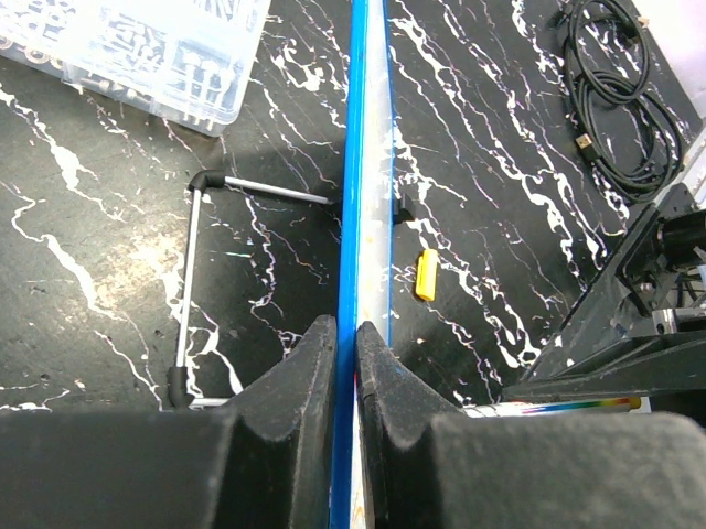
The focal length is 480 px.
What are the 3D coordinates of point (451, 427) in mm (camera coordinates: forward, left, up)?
(33, -7, -11)

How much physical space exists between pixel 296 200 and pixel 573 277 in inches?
11.91

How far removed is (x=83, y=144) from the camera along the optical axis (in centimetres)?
29.7

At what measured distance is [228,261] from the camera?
32.6 centimetres

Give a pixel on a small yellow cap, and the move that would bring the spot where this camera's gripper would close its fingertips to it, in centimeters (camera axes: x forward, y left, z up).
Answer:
(426,276), offset (24.2, -6.3, 1.0)

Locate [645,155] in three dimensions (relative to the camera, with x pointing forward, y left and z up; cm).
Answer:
(59.3, -36.7, 13.6)

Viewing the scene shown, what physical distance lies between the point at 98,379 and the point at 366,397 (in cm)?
24.7

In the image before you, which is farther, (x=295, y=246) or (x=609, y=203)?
(x=609, y=203)

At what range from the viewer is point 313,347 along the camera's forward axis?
0.366 feet

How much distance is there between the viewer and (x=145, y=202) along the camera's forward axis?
0.308 meters

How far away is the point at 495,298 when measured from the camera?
17.00 inches

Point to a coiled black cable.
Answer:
[622, 77]

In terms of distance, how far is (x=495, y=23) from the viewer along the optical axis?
1.665 feet

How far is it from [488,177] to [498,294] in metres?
0.113

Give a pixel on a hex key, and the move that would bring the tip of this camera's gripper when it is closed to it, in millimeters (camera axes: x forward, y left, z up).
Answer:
(186, 285), offset (160, 105, 5)

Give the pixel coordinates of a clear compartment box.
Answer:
(113,44)

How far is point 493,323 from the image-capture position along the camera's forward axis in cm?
42.5

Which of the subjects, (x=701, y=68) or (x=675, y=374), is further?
(x=701, y=68)

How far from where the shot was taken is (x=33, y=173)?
0.281 m

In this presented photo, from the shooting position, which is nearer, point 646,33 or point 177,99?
point 177,99

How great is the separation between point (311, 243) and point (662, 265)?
0.434 m
